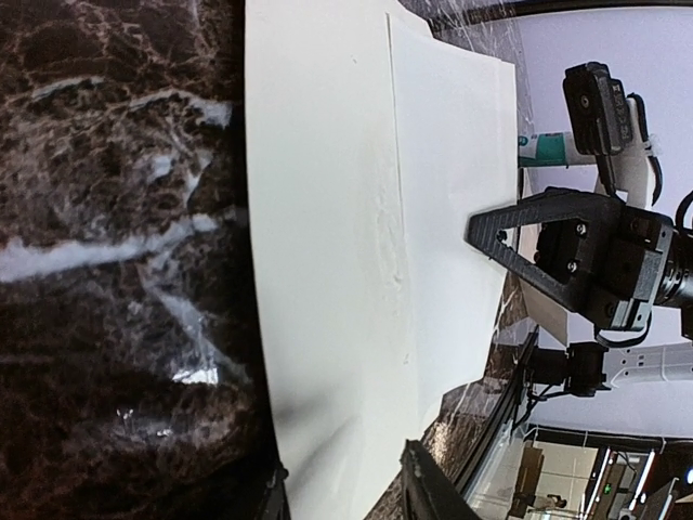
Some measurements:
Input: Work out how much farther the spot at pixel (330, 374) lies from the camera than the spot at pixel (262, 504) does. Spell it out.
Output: Five centimetres
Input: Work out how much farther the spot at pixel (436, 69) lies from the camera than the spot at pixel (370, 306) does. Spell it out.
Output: Four centimetres
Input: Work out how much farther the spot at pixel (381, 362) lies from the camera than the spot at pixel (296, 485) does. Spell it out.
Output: Four centimetres
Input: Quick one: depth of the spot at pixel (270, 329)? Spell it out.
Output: Nine centimetres
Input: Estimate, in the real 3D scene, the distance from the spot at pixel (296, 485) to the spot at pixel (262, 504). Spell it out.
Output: Four centimetres
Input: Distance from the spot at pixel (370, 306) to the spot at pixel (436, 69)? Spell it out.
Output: Thirteen centimetres
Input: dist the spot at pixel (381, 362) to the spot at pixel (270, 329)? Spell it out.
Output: Six centimetres
